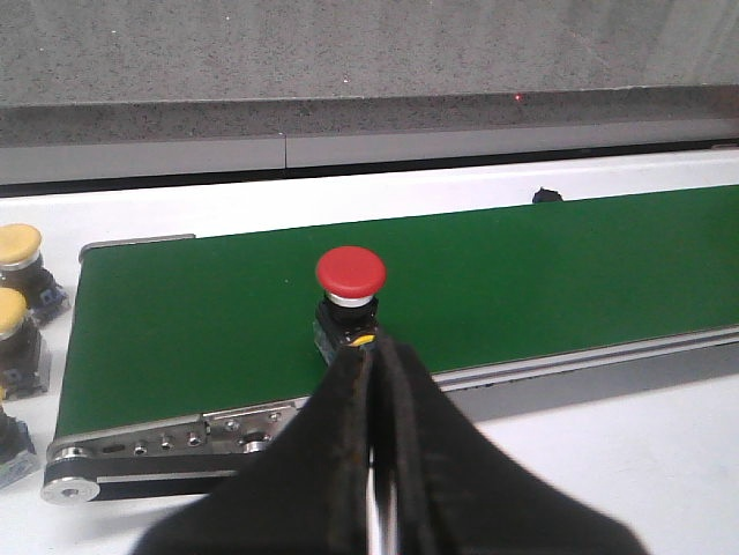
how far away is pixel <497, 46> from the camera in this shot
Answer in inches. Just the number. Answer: 25.6
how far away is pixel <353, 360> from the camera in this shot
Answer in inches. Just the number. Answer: 4.3
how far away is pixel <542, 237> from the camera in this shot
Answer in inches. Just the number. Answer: 17.8
